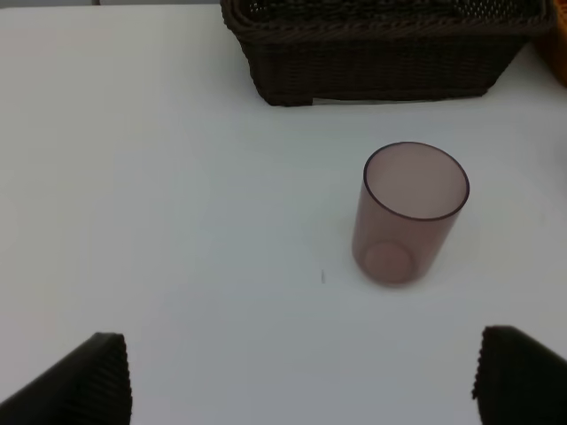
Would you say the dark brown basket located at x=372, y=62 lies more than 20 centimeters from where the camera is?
Yep

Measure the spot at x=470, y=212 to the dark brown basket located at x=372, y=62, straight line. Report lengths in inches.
6.3 inches

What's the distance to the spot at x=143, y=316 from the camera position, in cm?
38.7 centimeters

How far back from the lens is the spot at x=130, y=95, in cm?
53.0 centimeters

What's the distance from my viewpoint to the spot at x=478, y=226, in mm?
450 millimeters

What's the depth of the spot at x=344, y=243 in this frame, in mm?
433 millimeters

